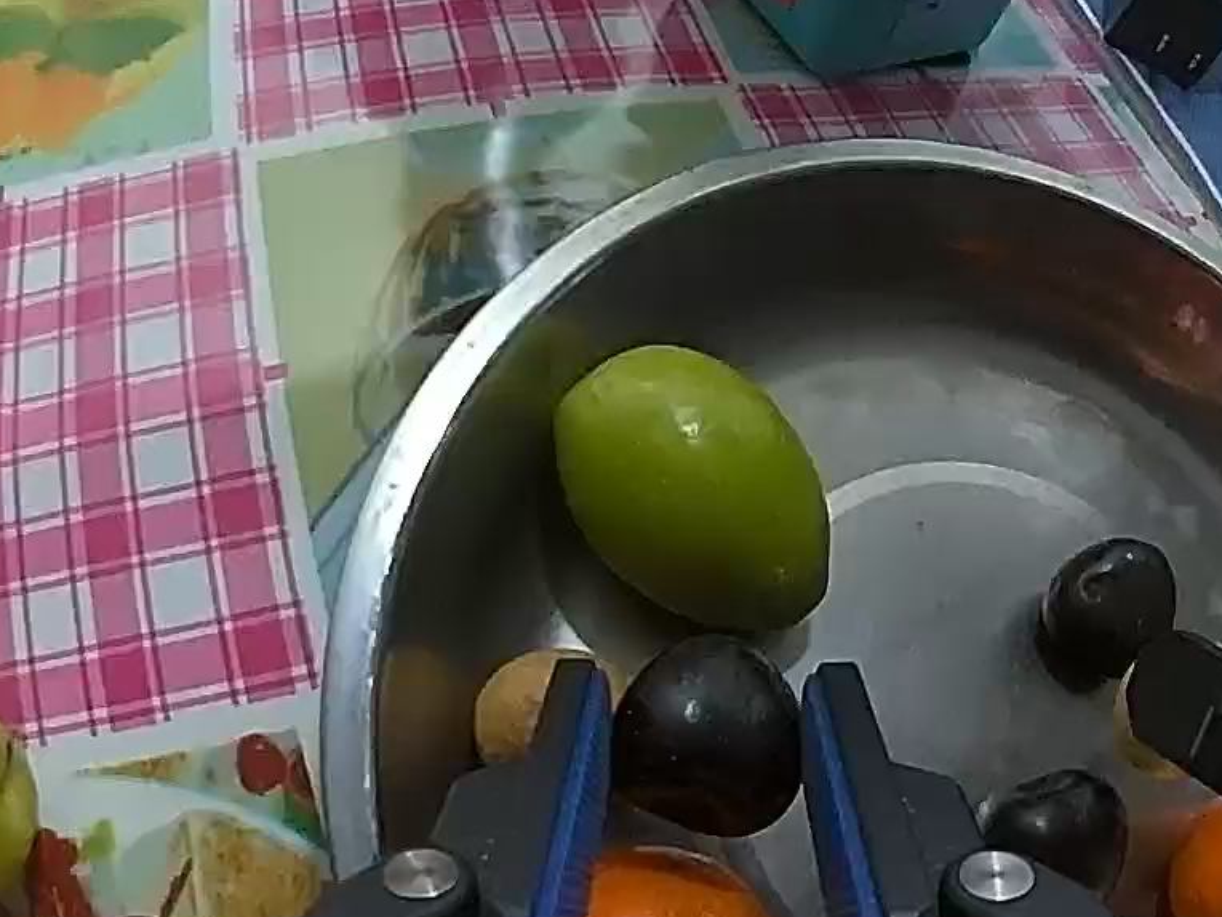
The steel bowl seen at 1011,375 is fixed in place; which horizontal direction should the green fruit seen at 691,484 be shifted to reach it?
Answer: right
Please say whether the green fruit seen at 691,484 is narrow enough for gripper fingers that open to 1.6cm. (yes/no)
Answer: no
